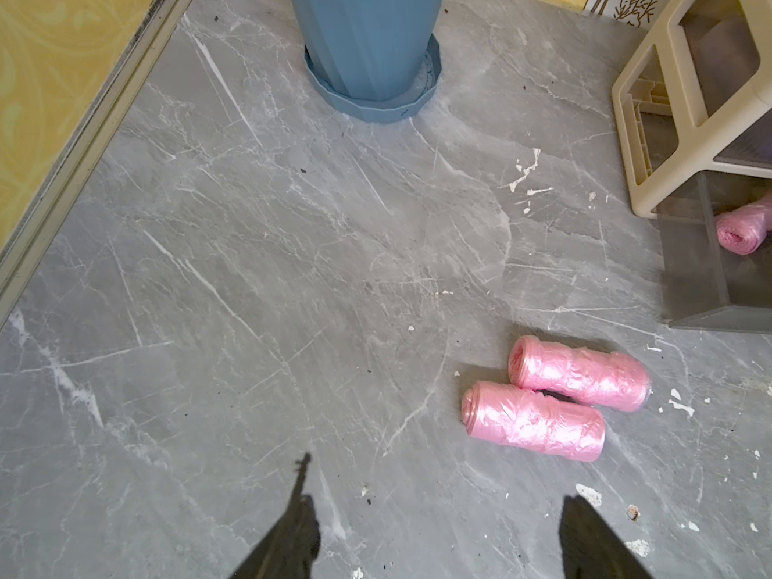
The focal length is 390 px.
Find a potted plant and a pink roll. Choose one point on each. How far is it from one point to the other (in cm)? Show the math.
Potted plant: pixel (367, 6), depth: about 27.4 cm
Pink roll: pixel (518, 417), depth: about 27.3 cm
Difference in the image plane: about 29.1 cm
Depth difference = 27.4 - 27.3 = 0.1 cm
Distance = sqrt(difference in the image plane^2 + depth difference^2) = sqrt(29.1^2 + 0.1^2) = 29.1 cm
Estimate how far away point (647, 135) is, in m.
0.391
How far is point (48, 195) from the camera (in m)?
0.333
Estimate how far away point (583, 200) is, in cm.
38.7
